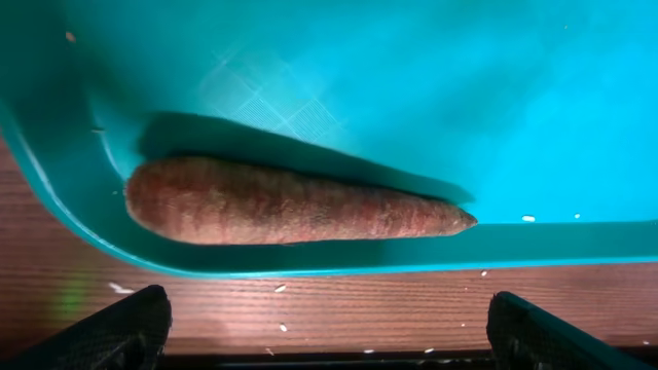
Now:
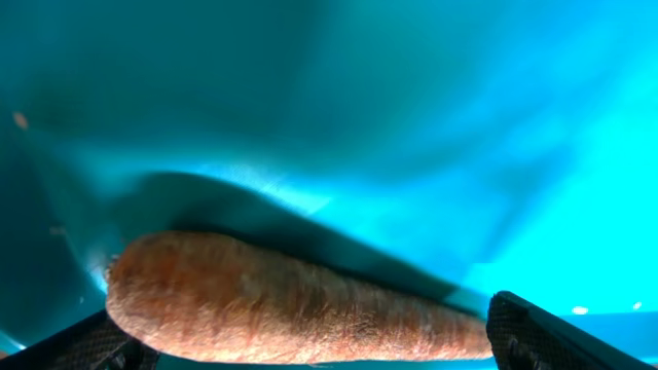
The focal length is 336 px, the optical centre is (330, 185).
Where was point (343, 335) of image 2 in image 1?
[301, 225]
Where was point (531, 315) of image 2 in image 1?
on the gripper
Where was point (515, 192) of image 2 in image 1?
[441, 116]
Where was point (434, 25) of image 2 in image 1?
out of view
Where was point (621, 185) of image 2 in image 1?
[529, 111]
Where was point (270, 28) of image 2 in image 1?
out of view
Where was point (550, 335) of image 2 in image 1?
on the gripper
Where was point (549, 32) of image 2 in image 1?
out of view
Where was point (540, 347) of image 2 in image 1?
on the gripper
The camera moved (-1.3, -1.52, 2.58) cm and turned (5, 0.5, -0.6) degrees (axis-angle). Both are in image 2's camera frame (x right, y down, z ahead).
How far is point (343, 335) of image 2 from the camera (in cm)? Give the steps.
Match in image 1: (301, 225)
Lens distortion: small
With the camera's turn undone = (301, 225) rotated by (-5, -0.5, 0.6) degrees = (297, 255)
Disparity in y = 255 - 335 = -80 px
Pixels from centre = 255 - 185 = 70 px
Depth = (focal length * move down - pixels from centre * move ahead) / disparity = (336 * (-1.52) - 70 * 2.58) / (-80) = (-510.72 - 180.6) / (-80) = -691.32 / (-80) = 8.6 cm
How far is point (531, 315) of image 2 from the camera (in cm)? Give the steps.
Match in image 1: it moves with the camera, so can't triangulate
Depth by eye: about 7.7 cm
